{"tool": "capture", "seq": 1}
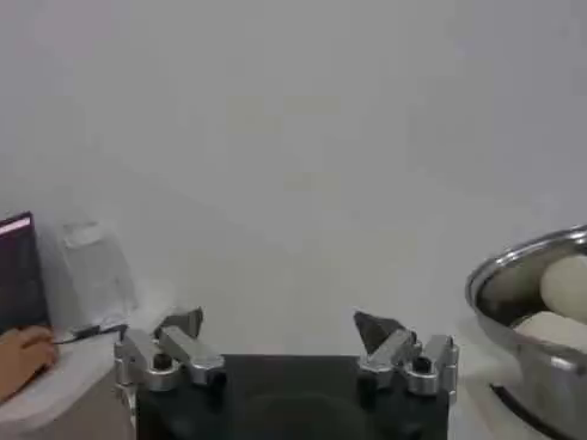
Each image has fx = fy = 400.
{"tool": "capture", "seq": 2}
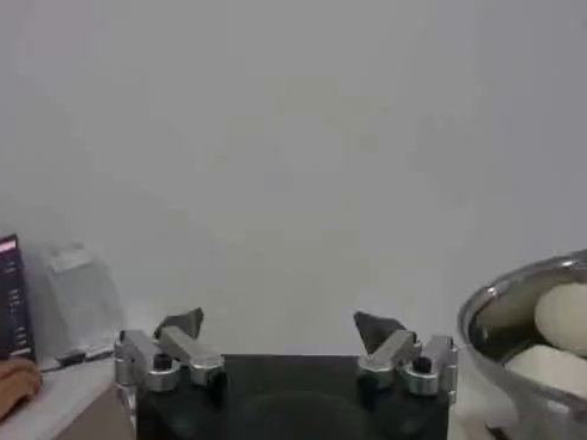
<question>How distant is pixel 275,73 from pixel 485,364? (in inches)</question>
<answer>about 20.5 in</answer>
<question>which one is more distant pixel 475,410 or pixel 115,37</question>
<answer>pixel 115,37</answer>
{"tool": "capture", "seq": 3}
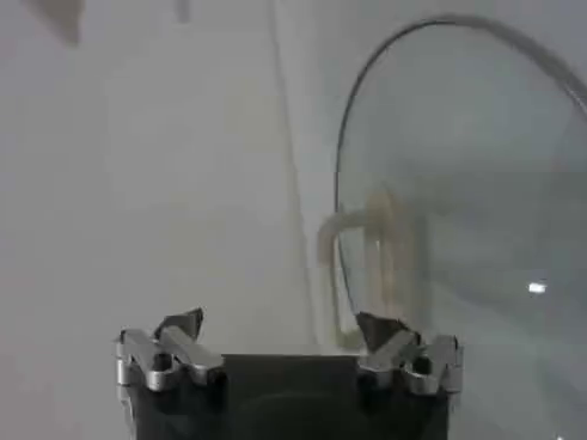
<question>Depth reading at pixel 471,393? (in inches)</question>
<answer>about 10.4 in</answer>
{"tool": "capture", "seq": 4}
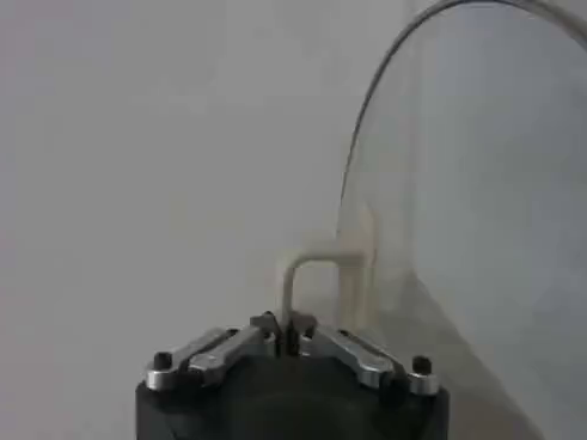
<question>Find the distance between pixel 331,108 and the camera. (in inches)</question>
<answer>about 20.9 in</answer>
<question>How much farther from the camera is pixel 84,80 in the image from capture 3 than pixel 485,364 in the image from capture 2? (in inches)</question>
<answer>7.3 in</answer>
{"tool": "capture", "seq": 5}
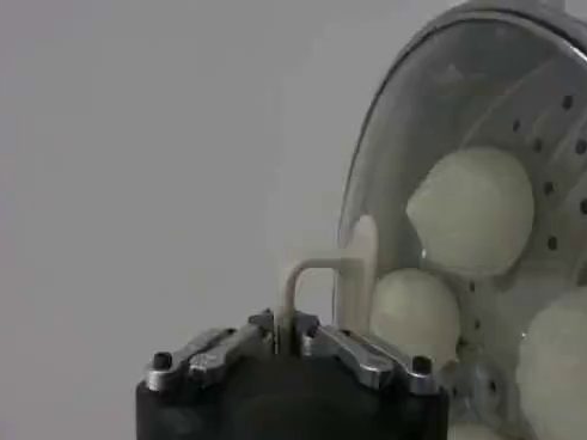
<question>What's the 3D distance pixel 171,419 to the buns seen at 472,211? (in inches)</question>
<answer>about 7.2 in</answer>
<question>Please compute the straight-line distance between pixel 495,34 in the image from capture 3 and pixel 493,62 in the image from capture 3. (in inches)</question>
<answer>about 0.5 in</answer>
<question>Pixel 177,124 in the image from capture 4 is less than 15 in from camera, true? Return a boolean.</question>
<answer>false</answer>
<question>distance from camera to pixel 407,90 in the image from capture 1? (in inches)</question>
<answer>about 24.7 in</answer>
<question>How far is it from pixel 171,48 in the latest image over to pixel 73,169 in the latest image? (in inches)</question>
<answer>about 7.7 in</answer>
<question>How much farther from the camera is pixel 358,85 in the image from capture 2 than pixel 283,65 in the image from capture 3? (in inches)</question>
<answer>4.8 in</answer>
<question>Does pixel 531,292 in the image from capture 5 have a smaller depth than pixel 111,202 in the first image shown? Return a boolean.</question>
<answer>true</answer>
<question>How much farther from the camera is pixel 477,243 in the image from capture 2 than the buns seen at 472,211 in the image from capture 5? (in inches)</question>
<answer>16.6 in</answer>
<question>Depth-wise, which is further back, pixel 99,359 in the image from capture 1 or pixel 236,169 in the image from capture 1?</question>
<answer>pixel 236,169 in the image from capture 1</answer>
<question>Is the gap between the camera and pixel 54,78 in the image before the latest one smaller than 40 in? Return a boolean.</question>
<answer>true</answer>
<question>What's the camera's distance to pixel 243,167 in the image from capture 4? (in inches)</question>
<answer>about 21.5 in</answer>
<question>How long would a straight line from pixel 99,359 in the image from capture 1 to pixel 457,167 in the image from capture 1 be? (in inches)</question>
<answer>about 24.2 in</answer>
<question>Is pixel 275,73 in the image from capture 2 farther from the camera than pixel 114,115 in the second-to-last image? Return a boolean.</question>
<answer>true</answer>
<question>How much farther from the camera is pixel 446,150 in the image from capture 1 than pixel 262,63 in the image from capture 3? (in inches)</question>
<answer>4.3 in</answer>
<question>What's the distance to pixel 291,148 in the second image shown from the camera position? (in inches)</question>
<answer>about 26.0 in</answer>
